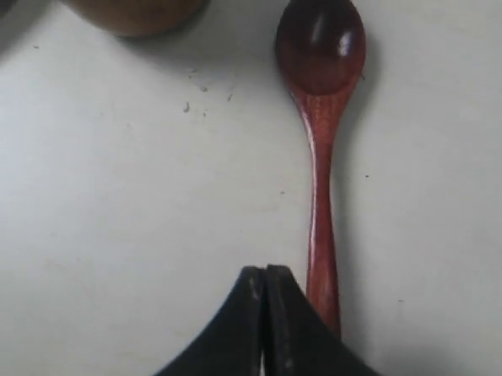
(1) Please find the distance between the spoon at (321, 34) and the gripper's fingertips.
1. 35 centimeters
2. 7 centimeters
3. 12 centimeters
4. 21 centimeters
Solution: 3
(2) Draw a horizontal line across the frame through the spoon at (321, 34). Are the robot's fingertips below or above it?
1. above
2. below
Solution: 2
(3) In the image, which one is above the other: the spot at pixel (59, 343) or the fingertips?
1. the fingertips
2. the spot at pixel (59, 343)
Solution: 1
